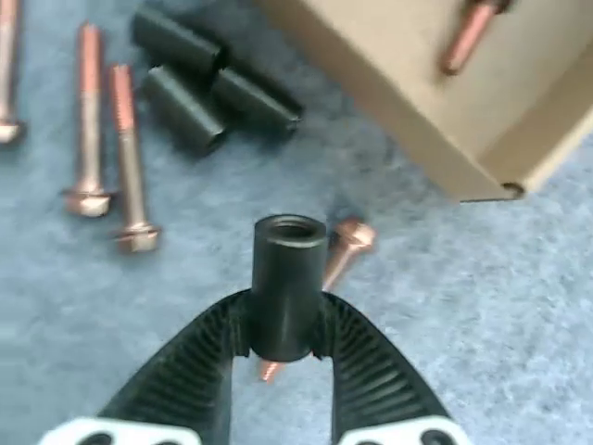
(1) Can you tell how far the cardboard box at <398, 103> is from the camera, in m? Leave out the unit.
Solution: 0.139
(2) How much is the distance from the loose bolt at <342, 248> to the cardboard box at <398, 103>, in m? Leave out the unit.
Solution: 0.060
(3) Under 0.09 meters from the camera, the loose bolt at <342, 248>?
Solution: Nope.
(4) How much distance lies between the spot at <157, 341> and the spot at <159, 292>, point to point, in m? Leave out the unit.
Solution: 0.021
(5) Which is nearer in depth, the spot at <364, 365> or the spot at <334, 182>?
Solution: spot at <364, 365>
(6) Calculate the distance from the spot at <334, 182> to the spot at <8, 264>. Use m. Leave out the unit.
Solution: 0.139
